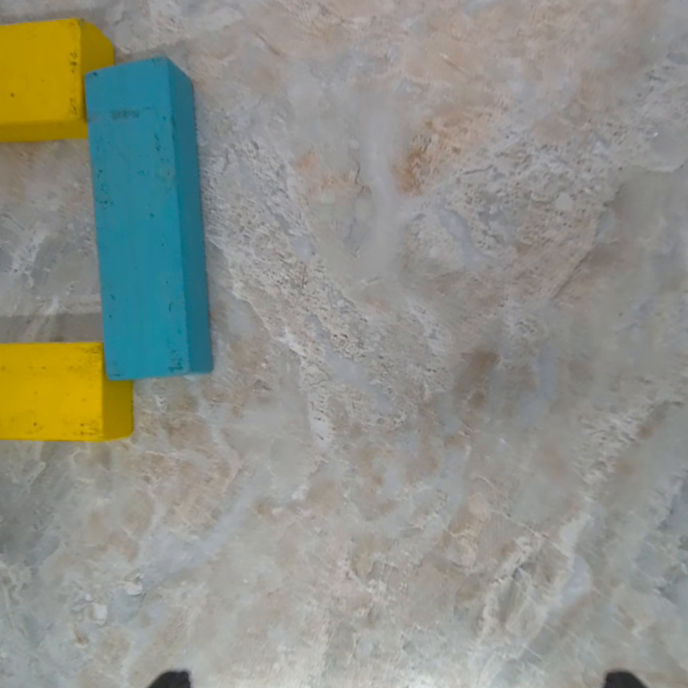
narrower than 2 centimeters, the teal block at (139, 98)? (yes/no)
=> no
